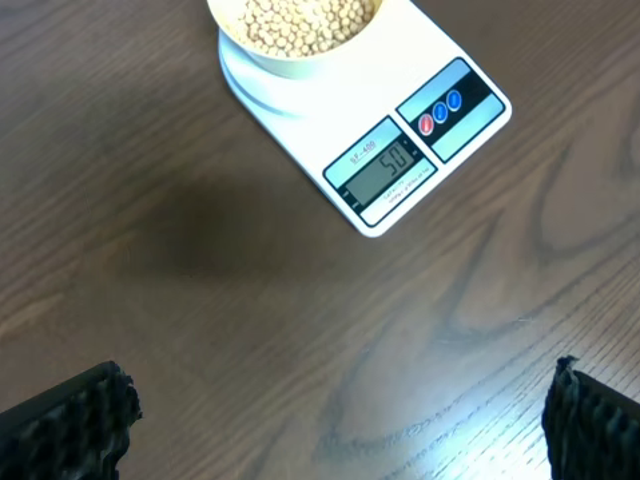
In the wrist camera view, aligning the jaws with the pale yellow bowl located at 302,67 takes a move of 1.0 inches left and 2.0 inches up.
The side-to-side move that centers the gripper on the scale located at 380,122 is 1.1 inches right.
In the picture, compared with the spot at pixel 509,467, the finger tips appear higher.
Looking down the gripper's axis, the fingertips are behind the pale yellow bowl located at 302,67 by 9.0 inches.
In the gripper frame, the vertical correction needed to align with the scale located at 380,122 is 0.4 inches up.
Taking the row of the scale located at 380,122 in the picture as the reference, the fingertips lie below it.
